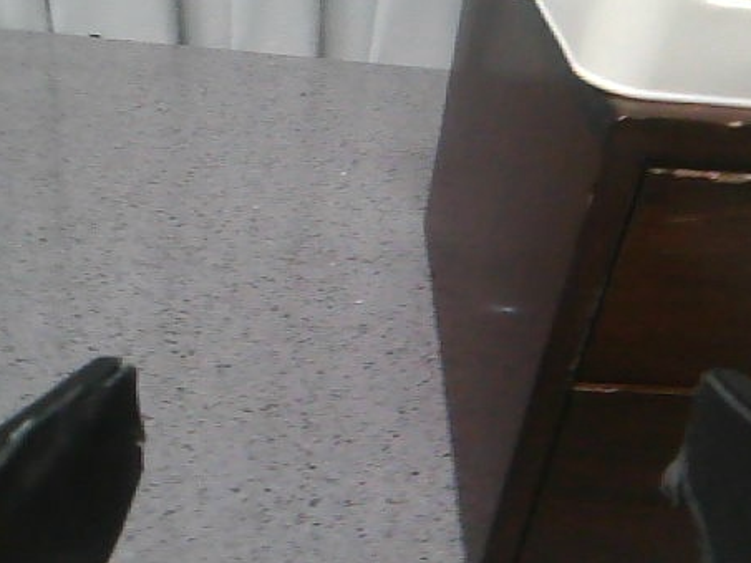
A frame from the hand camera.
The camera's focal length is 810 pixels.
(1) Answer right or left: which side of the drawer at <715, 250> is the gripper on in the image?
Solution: left
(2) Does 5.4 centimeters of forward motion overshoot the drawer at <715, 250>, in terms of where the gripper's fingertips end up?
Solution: no
